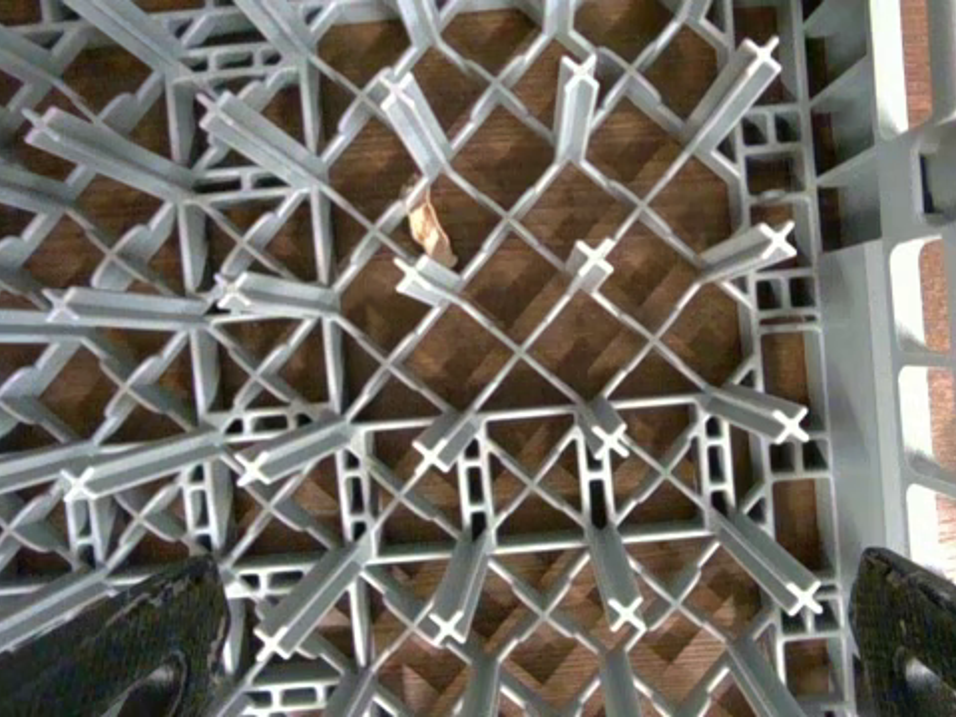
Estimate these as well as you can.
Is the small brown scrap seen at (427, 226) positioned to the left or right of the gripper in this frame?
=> I'd say left.
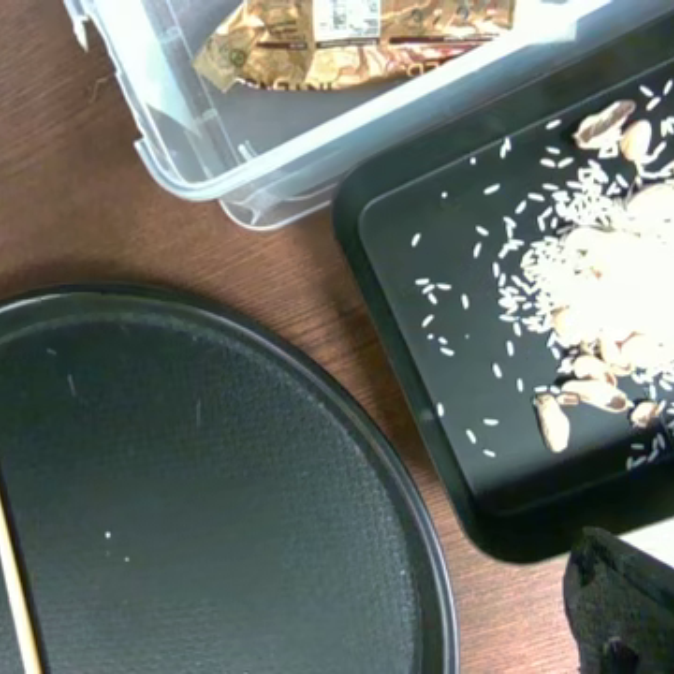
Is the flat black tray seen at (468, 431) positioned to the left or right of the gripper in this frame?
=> I'd say right.
